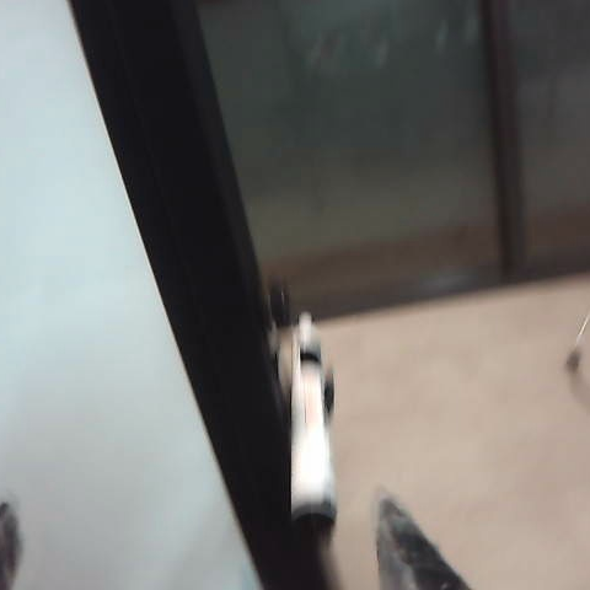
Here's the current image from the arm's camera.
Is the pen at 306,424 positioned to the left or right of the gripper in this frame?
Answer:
right
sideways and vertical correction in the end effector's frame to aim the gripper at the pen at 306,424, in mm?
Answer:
right: 30 millimeters; down: 79 millimeters
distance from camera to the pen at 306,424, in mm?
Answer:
roughly 222 millimeters
